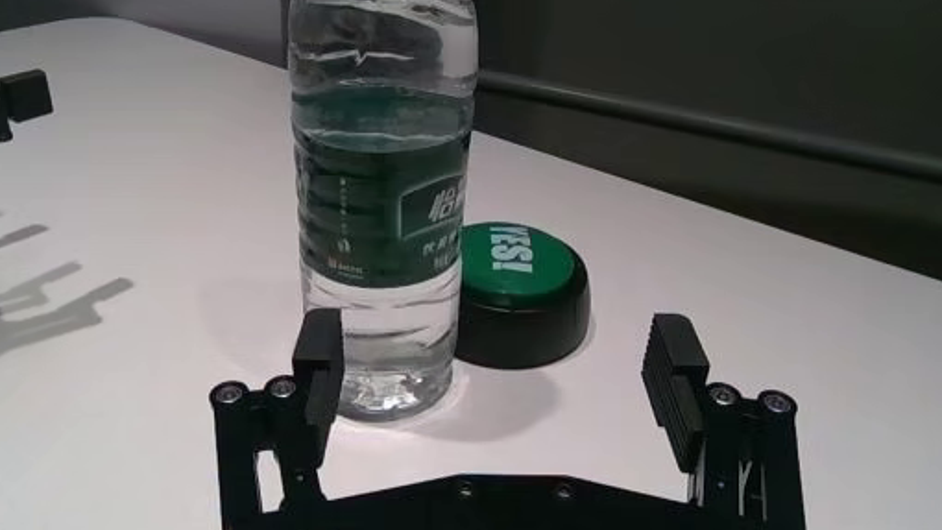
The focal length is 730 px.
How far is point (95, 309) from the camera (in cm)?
34.3
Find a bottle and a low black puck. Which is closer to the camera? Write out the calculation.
Bottle: pixel (379, 161), depth ≈ 23.7 cm
Low black puck: pixel (521, 292), depth ≈ 31.0 cm
Depths: 23.7 < 31.0
Answer: bottle
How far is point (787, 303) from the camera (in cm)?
38.3
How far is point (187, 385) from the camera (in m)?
0.305
